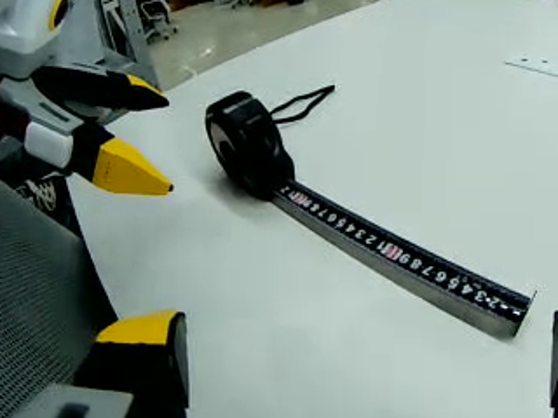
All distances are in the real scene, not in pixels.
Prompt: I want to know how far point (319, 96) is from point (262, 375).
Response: Just about 35.0 centimetres.

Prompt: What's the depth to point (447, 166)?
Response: 31.1 centimetres.

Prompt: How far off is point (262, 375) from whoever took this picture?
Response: Close to 21.7 centimetres.

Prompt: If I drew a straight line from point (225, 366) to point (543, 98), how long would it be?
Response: Looks like 44.6 centimetres.

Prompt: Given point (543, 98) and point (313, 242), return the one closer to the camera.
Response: It looks like point (313, 242) is nearer.

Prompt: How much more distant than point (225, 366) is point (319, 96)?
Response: 22.8 centimetres farther.

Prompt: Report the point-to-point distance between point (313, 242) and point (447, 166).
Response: Straight line: 14.4 centimetres.

